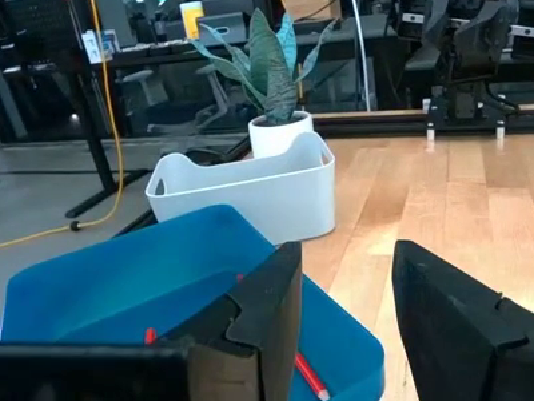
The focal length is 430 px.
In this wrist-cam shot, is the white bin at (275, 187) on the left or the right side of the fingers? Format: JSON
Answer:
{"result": "left"}
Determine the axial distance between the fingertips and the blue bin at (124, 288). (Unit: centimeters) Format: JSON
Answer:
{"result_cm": 23.6}
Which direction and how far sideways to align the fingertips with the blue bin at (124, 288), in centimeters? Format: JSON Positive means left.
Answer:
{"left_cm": 17.9}
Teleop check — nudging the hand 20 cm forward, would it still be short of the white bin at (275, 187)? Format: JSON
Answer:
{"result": true}
